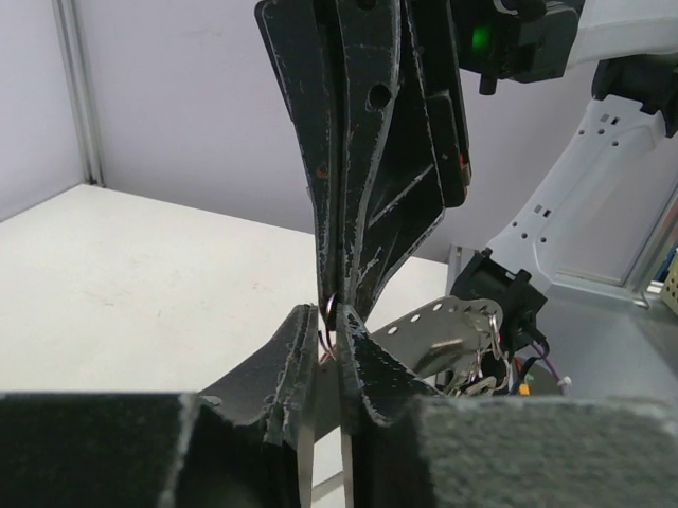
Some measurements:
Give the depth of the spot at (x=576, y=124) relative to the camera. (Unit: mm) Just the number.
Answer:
666
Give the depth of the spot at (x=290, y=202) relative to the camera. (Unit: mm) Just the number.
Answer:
849
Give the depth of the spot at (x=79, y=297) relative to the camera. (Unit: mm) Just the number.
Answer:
576
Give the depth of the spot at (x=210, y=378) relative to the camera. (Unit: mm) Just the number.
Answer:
488
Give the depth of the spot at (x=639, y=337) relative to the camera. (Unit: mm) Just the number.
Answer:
637
